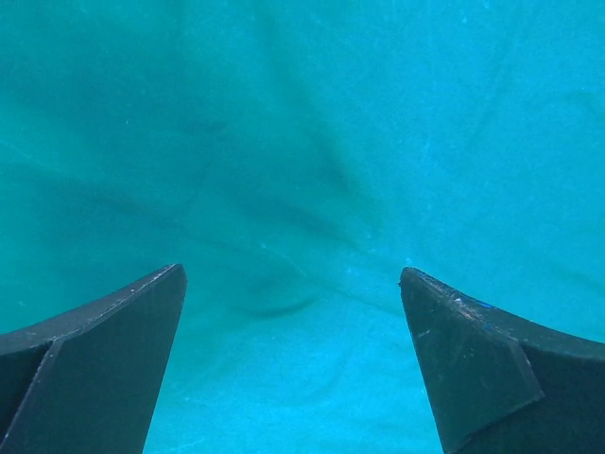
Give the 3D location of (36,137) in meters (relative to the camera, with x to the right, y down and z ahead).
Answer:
(-0.111, -0.040, 0.158)

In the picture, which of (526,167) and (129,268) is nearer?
(129,268)

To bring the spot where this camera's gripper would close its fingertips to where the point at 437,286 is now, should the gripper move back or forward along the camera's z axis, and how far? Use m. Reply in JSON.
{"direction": "back", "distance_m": 0.032}

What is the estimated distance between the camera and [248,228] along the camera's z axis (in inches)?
7.33

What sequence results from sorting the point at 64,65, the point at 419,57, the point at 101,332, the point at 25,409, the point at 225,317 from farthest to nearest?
the point at 225,317 > the point at 419,57 > the point at 64,65 > the point at 101,332 > the point at 25,409

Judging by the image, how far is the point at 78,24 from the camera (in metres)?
0.15

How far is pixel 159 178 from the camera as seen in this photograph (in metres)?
0.17

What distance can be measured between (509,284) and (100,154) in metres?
0.24

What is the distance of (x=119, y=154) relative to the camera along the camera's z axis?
0.17m

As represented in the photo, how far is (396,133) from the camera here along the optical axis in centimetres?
18.6

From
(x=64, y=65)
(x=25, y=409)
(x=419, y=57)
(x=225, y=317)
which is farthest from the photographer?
(x=225, y=317)

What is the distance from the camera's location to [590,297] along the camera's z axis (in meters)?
0.24

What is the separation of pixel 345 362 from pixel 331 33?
0.583 feet

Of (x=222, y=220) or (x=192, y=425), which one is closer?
(x=222, y=220)

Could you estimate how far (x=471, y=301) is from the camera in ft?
0.34

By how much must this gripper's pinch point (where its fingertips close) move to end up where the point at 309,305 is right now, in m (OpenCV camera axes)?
(0.009, 0.024, 0.056)

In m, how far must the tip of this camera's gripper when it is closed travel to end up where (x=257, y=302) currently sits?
0.06

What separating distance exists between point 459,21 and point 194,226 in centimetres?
16.2

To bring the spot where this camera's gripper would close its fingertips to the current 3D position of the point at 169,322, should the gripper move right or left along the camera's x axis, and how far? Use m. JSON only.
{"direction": "left", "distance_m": 0.044}

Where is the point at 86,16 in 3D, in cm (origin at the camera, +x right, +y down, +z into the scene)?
(-8.4, -8.6, 14.8)

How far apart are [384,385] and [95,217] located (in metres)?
0.19

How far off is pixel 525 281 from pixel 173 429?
0.23m

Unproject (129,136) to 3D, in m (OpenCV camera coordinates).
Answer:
(-0.074, -0.042, 0.164)

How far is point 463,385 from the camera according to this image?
95 millimetres

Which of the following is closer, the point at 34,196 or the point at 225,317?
the point at 34,196

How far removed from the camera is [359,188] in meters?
0.19

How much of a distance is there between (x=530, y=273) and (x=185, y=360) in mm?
212
